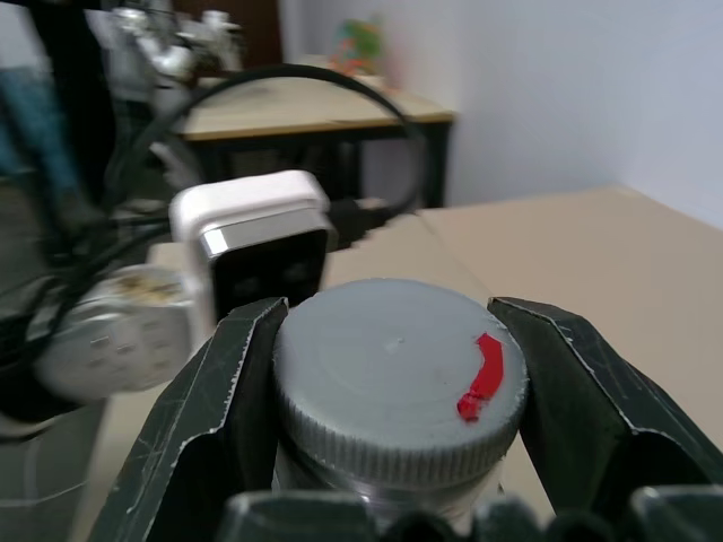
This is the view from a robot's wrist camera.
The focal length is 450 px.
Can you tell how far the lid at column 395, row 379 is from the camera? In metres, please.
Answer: 0.074 metres
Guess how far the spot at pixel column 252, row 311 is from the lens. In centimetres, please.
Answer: 8.4 centimetres
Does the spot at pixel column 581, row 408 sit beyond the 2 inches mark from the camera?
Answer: yes
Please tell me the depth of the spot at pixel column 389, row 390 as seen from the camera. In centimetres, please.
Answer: 7.2 centimetres
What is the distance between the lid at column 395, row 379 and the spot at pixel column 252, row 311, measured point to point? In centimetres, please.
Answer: 3.0 centimetres
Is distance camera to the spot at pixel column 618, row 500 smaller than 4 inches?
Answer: yes
